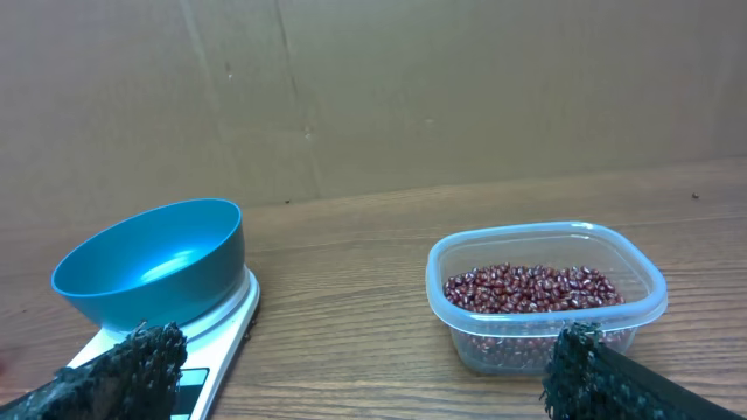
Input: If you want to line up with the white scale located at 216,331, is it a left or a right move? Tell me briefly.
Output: Left for the white scale located at 216,331.
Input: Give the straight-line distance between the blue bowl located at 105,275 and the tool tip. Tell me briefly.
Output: Approximately 39.8 cm.
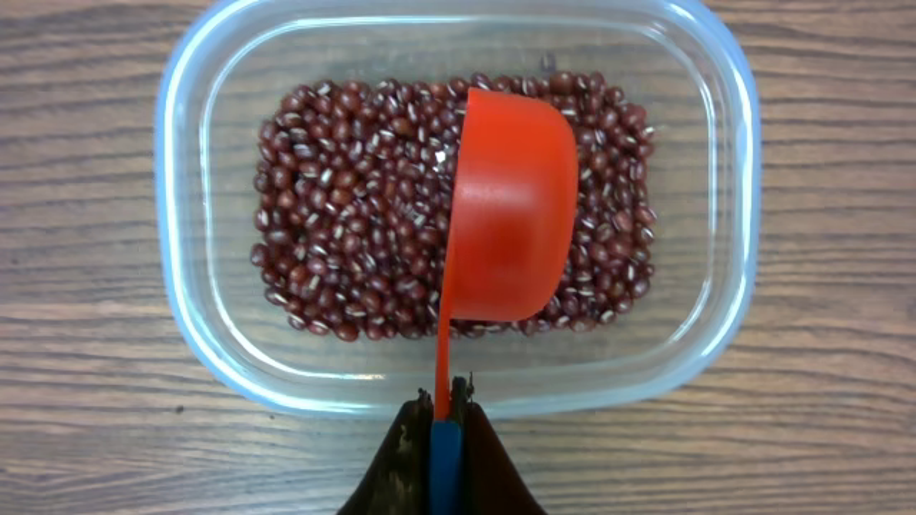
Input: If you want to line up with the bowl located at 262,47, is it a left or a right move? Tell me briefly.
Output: Left for the bowl located at 262,47.
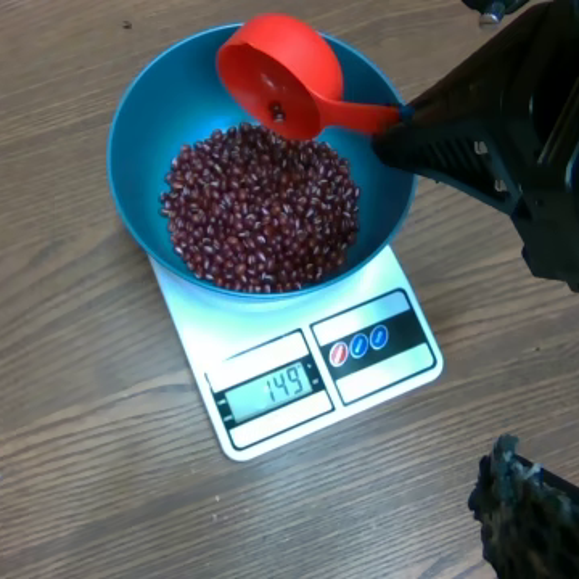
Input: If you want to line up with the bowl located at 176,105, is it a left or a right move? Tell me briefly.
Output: Left for the bowl located at 176,105.
